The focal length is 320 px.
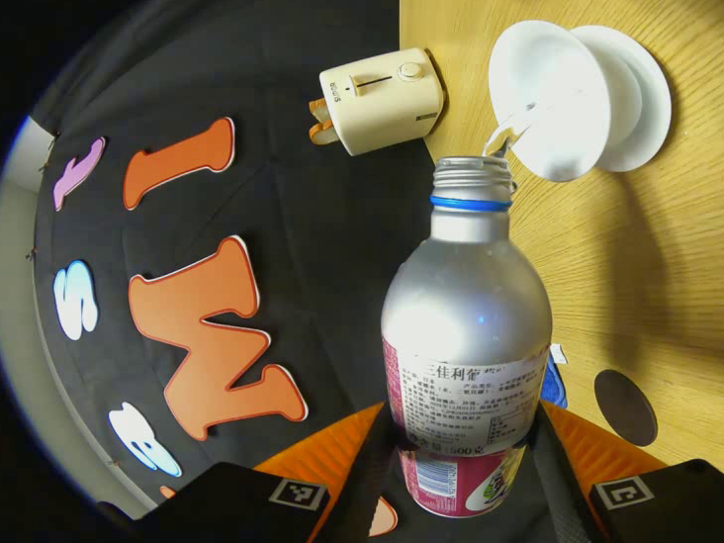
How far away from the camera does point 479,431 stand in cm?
8.8

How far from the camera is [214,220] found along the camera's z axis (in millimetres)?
560

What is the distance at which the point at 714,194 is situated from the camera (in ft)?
0.235

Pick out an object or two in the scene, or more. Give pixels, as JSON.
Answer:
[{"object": "water bottle", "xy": [466, 329]}]

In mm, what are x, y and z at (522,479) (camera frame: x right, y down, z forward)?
(295, 510, 472)

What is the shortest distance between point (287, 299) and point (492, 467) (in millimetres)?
502

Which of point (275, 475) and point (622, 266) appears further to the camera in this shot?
point (622, 266)

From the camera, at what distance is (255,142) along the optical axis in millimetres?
499

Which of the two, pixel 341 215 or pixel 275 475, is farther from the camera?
pixel 341 215

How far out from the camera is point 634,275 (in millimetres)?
155

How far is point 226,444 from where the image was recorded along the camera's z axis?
20.64 inches

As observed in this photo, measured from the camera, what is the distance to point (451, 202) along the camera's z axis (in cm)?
9.1

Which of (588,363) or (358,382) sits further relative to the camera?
(358,382)

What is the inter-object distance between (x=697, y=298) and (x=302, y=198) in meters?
0.556

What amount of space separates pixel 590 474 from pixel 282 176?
1.886 ft

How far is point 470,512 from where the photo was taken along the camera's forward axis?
105 millimetres

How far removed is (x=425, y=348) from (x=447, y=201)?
0.051 meters

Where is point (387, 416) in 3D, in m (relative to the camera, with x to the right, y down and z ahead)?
(0.007, 0.071, 0.125)
